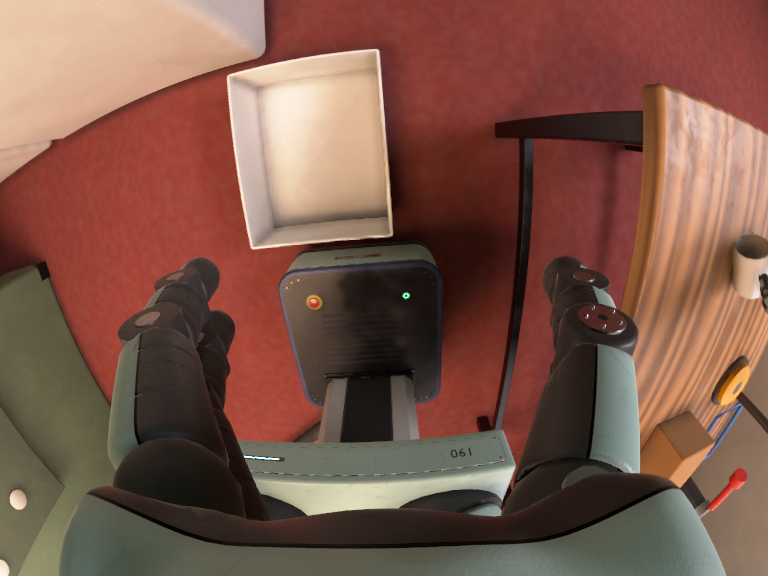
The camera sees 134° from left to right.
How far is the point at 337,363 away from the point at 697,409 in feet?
3.539

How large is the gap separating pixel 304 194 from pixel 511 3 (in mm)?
1018

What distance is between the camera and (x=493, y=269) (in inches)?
46.91

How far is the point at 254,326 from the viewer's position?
128.6cm

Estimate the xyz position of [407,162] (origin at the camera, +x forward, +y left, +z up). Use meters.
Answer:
(1.028, -0.078, 0.415)

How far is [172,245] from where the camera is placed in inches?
44.42

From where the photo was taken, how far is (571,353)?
7.9 centimetres

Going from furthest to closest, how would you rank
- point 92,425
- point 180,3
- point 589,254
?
point 92,425
point 589,254
point 180,3

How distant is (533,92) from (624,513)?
1234mm

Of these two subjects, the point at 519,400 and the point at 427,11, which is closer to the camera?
the point at 427,11

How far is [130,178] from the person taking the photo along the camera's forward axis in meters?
1.000

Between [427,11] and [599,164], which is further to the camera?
[599,164]

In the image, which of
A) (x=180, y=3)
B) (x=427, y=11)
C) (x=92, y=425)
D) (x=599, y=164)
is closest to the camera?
(x=180, y=3)

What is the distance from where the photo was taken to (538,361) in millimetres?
1386

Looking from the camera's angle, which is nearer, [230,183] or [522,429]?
[230,183]

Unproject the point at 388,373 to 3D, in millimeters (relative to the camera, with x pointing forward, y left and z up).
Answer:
(1055, -15, -282)

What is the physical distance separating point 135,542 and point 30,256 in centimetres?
232.8

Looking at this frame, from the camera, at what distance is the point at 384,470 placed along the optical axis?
1.349 feet

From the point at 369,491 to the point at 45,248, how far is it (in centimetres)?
202.2

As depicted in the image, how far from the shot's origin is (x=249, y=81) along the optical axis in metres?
0.795

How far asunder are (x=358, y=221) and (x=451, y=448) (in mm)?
798

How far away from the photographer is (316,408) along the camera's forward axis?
148.2 cm

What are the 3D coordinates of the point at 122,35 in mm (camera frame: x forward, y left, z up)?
(378, 547, 528)
